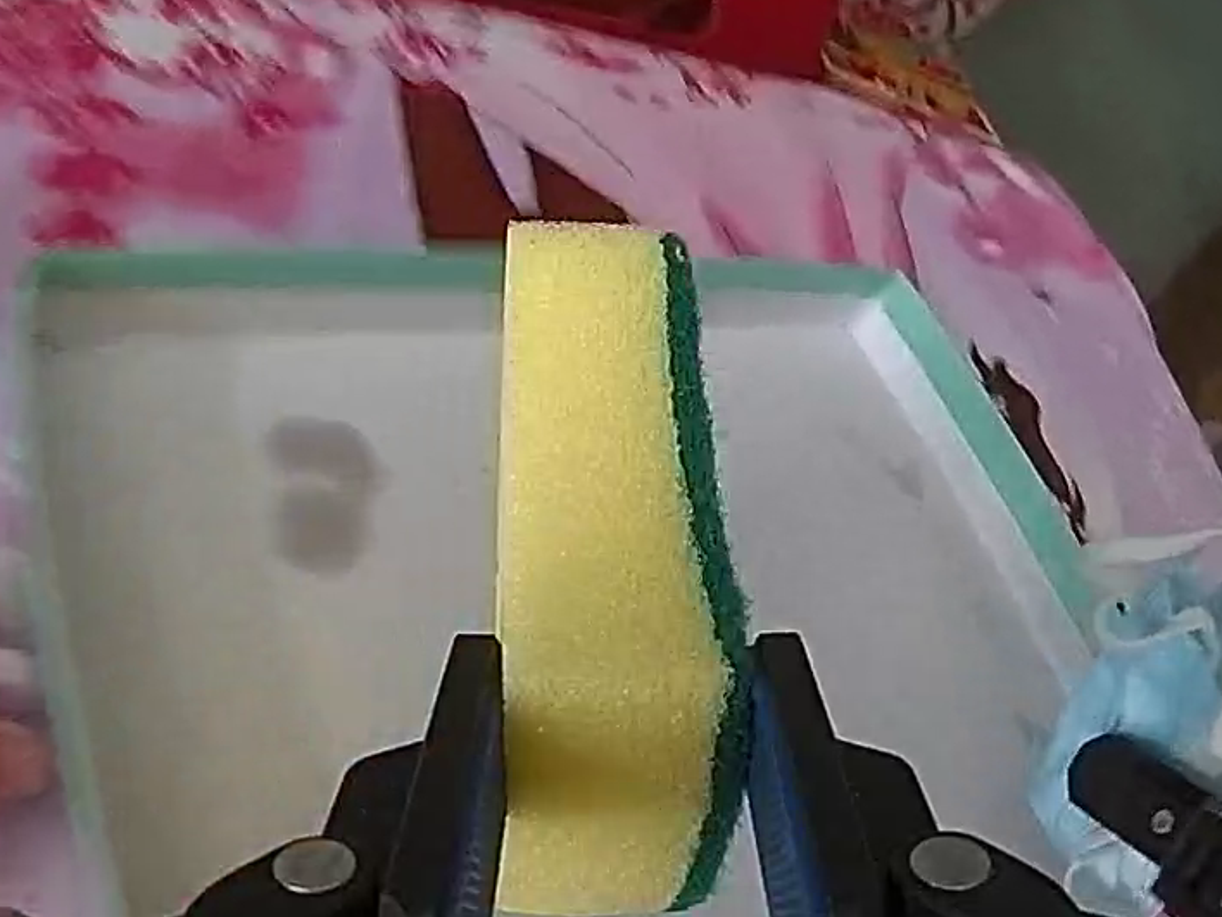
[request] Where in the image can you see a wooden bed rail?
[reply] I can't find the wooden bed rail in this picture.
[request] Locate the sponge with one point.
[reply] 613,574
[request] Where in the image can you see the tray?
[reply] 207,591
